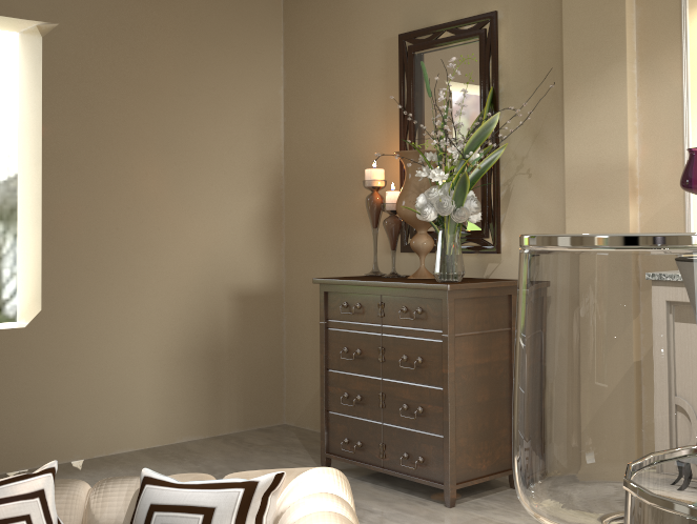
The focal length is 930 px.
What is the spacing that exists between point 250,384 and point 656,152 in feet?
8.28

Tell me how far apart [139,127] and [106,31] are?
465 mm

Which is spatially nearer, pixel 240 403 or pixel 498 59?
pixel 498 59

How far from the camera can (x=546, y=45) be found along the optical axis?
11.7ft

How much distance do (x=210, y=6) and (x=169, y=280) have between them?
4.53 ft

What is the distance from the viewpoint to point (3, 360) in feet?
13.5

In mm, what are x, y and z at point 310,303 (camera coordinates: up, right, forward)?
(-210, -190, 4812)

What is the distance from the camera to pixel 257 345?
16.1 ft

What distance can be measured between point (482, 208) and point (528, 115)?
1.42 ft

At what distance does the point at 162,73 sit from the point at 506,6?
5.72 ft

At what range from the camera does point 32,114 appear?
168 inches

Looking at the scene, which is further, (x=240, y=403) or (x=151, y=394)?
(x=240, y=403)

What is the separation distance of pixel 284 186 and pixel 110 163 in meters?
0.96

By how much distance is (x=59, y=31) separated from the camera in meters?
4.21

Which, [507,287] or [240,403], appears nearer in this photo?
[507,287]

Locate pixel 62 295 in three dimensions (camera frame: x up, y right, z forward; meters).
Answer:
(-0.14, -1.26, 4.26)

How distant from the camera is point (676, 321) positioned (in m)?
0.80

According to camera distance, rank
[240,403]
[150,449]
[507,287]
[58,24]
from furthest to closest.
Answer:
[240,403]
[150,449]
[58,24]
[507,287]

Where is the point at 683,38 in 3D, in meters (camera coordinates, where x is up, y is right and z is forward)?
(0.77, 1.15, 3.08)

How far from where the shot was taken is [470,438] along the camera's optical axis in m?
3.48

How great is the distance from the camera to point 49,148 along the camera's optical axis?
4201mm

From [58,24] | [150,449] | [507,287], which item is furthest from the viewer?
[150,449]

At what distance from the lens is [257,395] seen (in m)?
4.90
